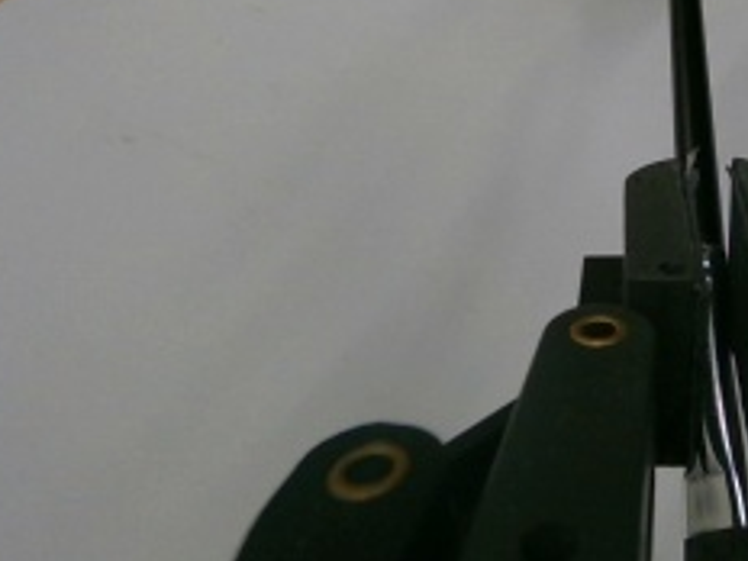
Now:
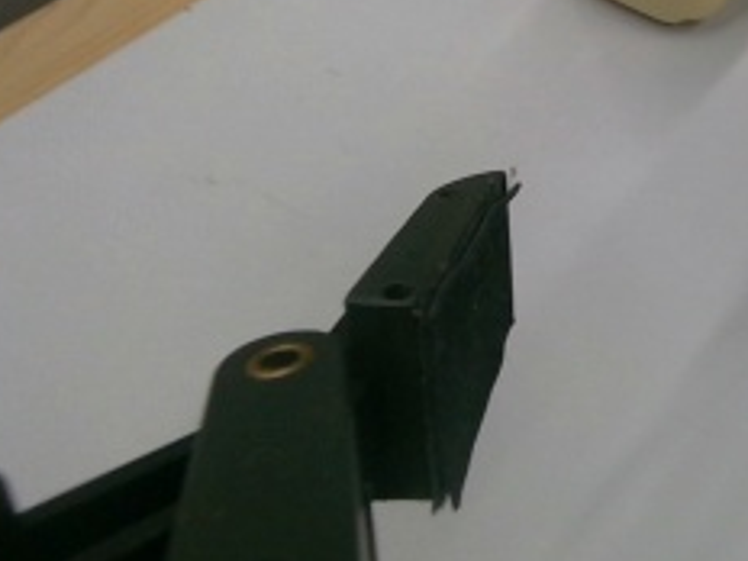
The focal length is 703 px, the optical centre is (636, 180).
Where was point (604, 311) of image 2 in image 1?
[573, 248]
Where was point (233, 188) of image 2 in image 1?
[154, 144]
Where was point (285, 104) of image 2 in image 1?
[204, 47]
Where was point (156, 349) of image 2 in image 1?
[82, 326]
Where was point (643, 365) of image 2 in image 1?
hidden
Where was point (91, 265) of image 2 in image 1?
out of view
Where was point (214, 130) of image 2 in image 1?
[126, 81]
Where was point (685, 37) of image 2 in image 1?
out of view
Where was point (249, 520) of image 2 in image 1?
on the gripper
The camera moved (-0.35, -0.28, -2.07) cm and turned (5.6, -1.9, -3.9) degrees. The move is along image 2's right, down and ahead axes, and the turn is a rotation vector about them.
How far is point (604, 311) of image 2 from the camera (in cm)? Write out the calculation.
Match in image 1: (573, 248)
Lens distortion: small
Corrected for the turn = (573, 248) rotated by (-5.6, 1.9, 3.9) degrees = (589, 314)
Parallax in x = 589 − 604 = -15 px
Pixels from centre = 589 − 636 = -47 px
Depth = (focal length × move right − pixels from centre × move ahead) ÷ parallax = (703 × (-0.35) − (-47) × (-2.07)) ÷ (-15) = (-246.05 − 97.29) ÷ (-15) = -343.34 ÷ (-15) = 22.9 cm
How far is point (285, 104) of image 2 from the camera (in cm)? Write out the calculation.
Match in image 1: (204, 47)
Lens distortion: small
Corrected for the turn = (204, 47) rotated by (-5.6, 1.9, 3.9) degrees = (249, 92)
Parallax in x = 249 − 285 = -36 px
Pixels from centre = 249 − 636 = -387 px
Depth = (focal length × move right − pixels from centre × move ahead) ÷ parallax = (703 × (-0.35) − (-387) × (-2.07)) ÷ (-36) = (-246.05 − 801.09) ÷ (-36) = -1047.14 ÷ (-36) = 29.1 cm
